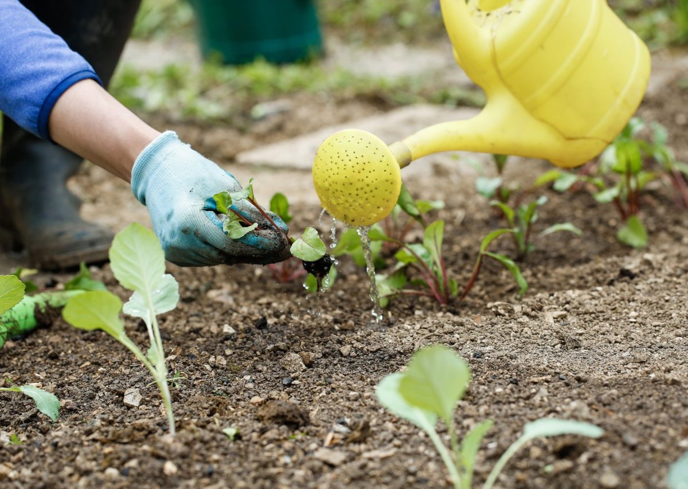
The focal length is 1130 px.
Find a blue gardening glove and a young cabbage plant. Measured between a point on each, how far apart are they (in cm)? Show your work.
Blue gardening glove: pixel (196, 209), depth ≈ 95.9 cm
Young cabbage plant: pixel (142, 303), depth ≈ 89.0 cm
Offset across the image ≈ 8.4 cm
Depth offset = 95.9 - 89.0 = 6.9 cm
Total distance = √(offset across the image² + depth offset²) = √(8.4² + 6.9²) = 10.9 cm
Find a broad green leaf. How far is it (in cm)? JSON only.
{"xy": [436, 381], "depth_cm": 73.9}
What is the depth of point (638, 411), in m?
0.820
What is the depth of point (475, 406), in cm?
85.6
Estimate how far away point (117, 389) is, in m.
0.941
